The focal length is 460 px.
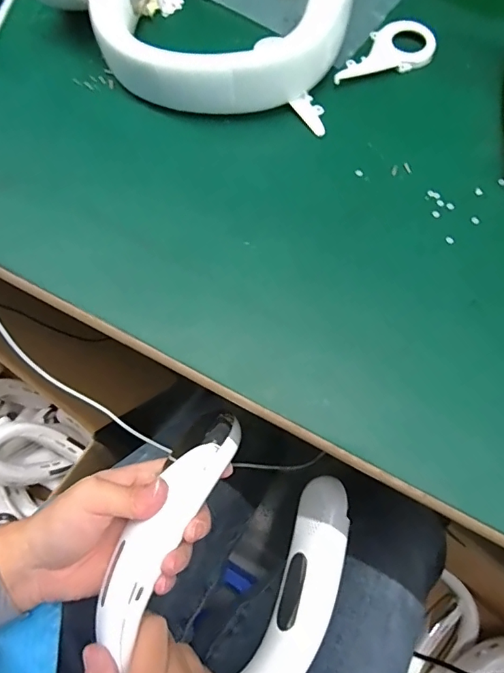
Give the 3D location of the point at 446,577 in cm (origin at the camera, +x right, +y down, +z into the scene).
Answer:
(39.1, 48.6, 92.9)

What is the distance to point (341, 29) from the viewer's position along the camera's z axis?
35.0 centimetres

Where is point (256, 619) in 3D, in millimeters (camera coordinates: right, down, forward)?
(4, 256, 419)

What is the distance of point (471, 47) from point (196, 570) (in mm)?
505

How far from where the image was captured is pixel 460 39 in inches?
14.75

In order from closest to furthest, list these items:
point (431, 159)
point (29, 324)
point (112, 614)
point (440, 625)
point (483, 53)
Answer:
point (112, 614) → point (431, 159) → point (483, 53) → point (29, 324) → point (440, 625)

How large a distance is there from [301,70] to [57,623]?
1.408 feet

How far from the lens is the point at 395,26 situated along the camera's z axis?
1.211 ft

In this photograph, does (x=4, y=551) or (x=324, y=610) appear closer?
(x=4, y=551)

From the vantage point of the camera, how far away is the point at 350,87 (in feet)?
1.15

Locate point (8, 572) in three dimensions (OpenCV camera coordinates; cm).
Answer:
(-16.1, 15.6, 30.5)

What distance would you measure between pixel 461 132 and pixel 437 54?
8.1 cm

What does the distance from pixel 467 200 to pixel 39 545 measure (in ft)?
1.21

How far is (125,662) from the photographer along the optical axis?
0.28 m

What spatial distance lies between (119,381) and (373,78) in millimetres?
543

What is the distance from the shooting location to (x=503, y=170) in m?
0.32

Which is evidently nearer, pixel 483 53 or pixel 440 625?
pixel 483 53

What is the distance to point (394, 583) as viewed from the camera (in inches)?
17.10

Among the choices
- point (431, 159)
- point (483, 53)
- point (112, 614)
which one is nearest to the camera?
point (112, 614)

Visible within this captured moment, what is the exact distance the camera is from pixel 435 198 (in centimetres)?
31.8

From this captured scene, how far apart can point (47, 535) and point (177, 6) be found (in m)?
0.43

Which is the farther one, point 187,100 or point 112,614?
point 187,100

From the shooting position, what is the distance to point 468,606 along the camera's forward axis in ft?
2.83
